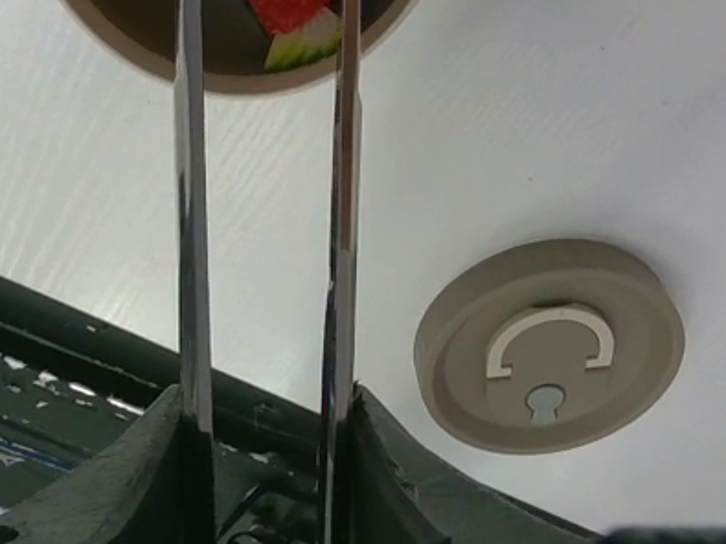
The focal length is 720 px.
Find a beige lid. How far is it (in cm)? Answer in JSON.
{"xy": [554, 342], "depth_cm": 31.3}
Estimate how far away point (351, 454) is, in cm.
11.3
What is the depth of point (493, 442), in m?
0.353
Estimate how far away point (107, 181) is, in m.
0.283
